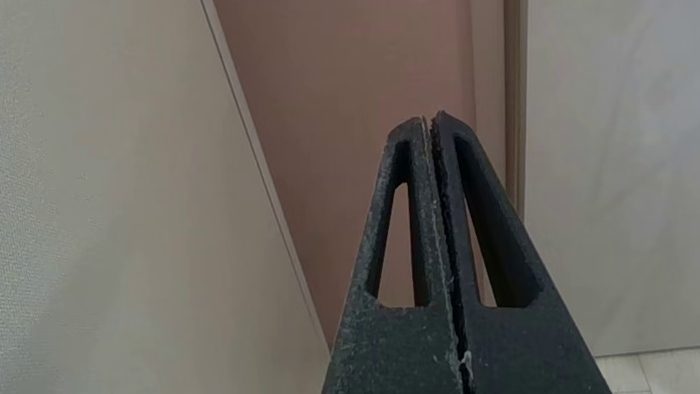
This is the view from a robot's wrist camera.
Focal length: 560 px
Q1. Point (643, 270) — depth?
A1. 29.1 in

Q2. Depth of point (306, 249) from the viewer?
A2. 32.5 in

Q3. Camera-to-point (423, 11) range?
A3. 22.5 in

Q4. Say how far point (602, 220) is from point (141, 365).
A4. 22.3 in

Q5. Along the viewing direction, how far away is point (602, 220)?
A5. 27.0 in

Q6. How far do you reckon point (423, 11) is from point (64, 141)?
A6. 15.9 in

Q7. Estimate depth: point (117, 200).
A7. 12.2 in

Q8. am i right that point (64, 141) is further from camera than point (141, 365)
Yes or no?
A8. no

